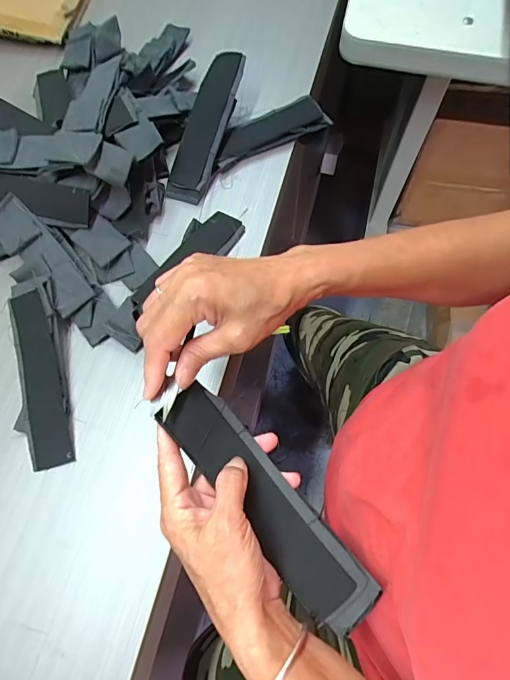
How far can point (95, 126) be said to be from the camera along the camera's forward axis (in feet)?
1.460

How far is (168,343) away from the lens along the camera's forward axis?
0.837 feet

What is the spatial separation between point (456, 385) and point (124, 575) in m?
0.342

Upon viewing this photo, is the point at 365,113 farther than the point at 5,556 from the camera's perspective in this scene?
Yes

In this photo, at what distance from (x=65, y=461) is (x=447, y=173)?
1072 millimetres

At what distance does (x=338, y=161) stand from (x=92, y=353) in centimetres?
102.3

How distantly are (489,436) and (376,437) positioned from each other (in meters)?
0.129

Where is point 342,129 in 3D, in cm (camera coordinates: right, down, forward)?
(22.7, -54.8, 103.2)

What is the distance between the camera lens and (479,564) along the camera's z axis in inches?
7.42

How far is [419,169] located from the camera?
3.323ft

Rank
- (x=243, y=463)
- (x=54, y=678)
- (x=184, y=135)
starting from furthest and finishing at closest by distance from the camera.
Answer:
1. (x=184, y=135)
2. (x=54, y=678)
3. (x=243, y=463)

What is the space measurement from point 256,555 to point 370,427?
0.556 ft

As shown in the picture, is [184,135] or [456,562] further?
[184,135]

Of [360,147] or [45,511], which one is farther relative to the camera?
[360,147]

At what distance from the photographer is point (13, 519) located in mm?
387

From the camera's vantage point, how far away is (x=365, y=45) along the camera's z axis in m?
0.588

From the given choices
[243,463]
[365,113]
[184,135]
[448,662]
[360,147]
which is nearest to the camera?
[448,662]

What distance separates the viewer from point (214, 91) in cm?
49.3

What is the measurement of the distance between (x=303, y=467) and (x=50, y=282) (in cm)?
84.7

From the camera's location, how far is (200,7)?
0.825m

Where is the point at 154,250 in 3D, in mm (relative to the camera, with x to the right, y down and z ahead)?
(-122, -108, 479)

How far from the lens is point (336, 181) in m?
1.251

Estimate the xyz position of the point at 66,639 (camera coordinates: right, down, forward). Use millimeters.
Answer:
(-168, 267, 354)
